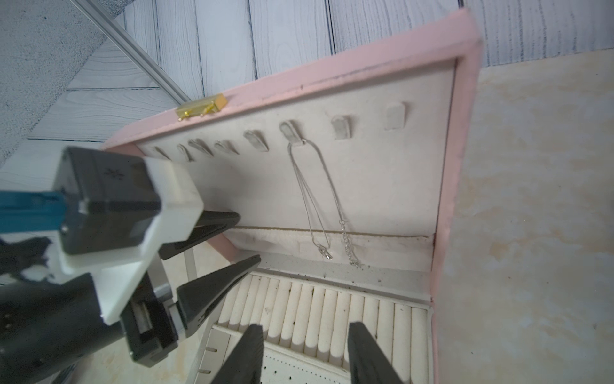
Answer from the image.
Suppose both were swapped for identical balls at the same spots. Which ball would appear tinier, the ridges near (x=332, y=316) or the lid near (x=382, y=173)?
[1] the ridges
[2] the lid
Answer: [1]
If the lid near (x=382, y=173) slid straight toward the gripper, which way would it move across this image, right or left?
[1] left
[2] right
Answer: [1]
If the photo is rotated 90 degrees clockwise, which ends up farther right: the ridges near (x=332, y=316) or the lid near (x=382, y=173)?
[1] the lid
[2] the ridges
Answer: [1]
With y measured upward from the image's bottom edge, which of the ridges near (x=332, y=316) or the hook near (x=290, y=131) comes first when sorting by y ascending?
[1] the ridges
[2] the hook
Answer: [1]
